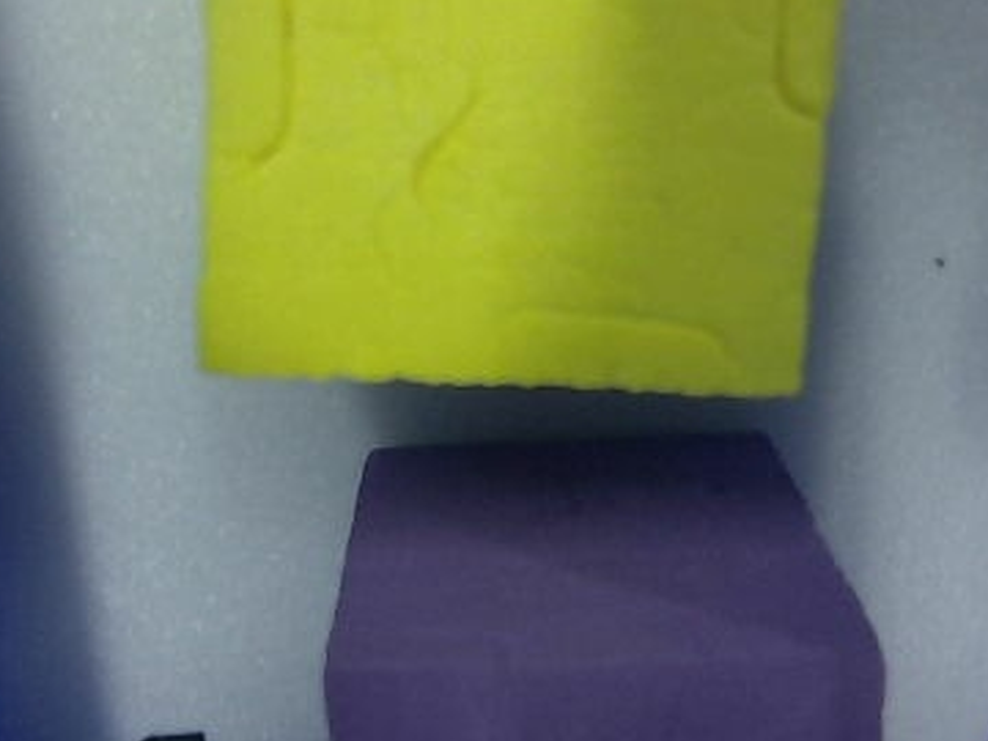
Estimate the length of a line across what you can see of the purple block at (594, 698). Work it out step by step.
True size: about 6.1 cm
Edge pixels: (327, 698), (882, 698)
Apparent size = 882 - 327 = 555 px
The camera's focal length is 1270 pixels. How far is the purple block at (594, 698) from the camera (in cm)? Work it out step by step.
Depth = focal length * true size / apparent size = 1270 * 6.1 / 555 = 14.0 cm
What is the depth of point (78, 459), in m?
0.190
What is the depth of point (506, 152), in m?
0.132
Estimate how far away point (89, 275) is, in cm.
18.0
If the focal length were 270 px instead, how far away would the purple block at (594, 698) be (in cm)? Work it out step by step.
Depth = focal length * true size / apparent size = 270 * 6.1 / 555 = 3.0 cm
